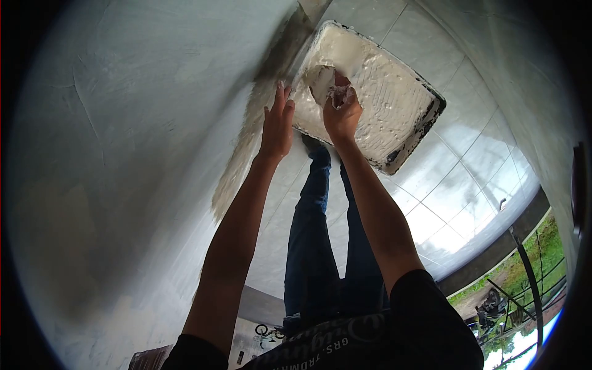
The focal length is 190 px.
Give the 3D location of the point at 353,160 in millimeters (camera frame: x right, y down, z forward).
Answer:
(107, -54, 338)

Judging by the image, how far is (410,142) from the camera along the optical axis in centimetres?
43.4

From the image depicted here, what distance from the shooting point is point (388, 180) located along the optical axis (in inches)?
39.89

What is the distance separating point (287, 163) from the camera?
43.90 inches

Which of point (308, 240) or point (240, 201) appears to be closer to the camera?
point (240, 201)

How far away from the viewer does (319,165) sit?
905 millimetres

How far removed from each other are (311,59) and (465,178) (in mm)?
1242

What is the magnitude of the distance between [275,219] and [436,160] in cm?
119.4

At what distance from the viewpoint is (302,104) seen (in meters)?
0.453

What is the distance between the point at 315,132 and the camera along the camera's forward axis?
17.87 inches

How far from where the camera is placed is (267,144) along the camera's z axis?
0.343 meters

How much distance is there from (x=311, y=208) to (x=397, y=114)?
1.382ft

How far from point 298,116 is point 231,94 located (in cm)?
18.4

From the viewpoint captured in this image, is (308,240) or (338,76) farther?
(308,240)

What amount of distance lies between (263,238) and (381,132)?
1391 millimetres

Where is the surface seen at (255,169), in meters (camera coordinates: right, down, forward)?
(-0.072, -0.036, 0.336)

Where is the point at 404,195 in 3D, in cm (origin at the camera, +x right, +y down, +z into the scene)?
(70.0, 4.0, 107.1)

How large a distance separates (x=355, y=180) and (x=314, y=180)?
0.486 m

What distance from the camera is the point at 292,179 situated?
116.9 cm

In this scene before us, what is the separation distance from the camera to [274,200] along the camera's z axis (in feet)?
4.187
